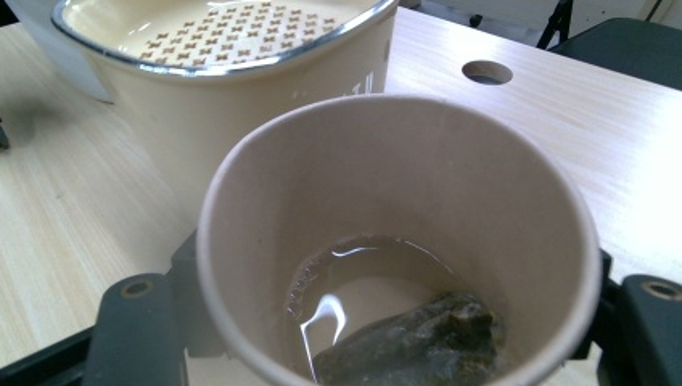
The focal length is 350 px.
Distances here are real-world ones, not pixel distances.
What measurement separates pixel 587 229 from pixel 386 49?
0.134m

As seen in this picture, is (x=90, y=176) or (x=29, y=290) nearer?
(x=29, y=290)

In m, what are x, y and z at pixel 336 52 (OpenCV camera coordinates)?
(-0.001, -0.053, 0.133)

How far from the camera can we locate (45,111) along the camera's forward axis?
0.333 m

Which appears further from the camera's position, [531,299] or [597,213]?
[597,213]

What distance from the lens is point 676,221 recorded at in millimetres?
223

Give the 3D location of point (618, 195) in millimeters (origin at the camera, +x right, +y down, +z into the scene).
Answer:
(192, 2, 239)

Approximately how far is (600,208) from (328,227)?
19.8 cm

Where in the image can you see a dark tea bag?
(414,341)

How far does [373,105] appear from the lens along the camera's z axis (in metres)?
0.098

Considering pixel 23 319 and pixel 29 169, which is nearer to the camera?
pixel 23 319

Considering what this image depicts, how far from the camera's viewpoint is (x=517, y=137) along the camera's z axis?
0.274 feet

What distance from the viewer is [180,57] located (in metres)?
0.180

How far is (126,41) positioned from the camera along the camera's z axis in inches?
7.19

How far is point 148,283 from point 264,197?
0.037m

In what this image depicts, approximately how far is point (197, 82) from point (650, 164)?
312 millimetres

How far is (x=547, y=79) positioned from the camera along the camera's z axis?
0.340 metres

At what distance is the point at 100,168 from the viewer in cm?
27.6
